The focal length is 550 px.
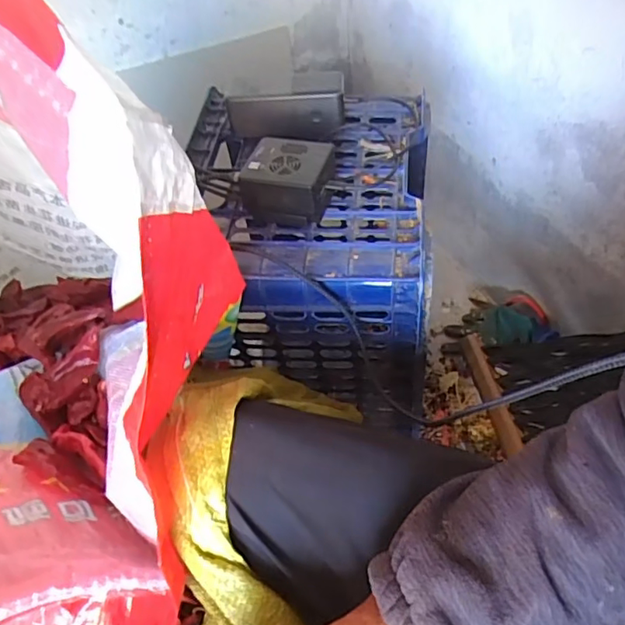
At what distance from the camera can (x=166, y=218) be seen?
0.28 meters

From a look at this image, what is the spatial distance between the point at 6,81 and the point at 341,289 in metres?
0.30

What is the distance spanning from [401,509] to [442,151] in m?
0.82

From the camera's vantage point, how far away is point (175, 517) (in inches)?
14.05

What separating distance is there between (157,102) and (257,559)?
94.8 centimetres

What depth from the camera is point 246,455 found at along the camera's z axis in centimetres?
36.3

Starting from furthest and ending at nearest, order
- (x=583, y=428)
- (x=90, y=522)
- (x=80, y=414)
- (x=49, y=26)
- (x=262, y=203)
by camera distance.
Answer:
1. (x=262, y=203)
2. (x=80, y=414)
3. (x=90, y=522)
4. (x=583, y=428)
5. (x=49, y=26)

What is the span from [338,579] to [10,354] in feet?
1.39

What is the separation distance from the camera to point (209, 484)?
357 millimetres

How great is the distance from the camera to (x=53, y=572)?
0.35 m

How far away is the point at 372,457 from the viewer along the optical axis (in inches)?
14.74

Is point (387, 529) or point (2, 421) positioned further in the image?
point (2, 421)

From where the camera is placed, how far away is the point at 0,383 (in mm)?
516

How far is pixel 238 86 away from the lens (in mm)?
602

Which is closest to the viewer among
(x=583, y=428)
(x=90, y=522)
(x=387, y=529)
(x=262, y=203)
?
(x=583, y=428)

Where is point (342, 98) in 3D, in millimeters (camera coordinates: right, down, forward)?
(33, -230, 611)

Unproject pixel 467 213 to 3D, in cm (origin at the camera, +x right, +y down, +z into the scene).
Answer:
(28.4, -18.2, 101.9)

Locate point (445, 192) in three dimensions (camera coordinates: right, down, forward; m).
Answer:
(0.252, -0.227, 1.054)

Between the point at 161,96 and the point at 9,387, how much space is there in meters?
0.73

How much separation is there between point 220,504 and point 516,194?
73.2cm

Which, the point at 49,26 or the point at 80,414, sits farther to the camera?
the point at 80,414

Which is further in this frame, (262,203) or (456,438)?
(456,438)

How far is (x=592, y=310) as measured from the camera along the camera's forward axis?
810 mm
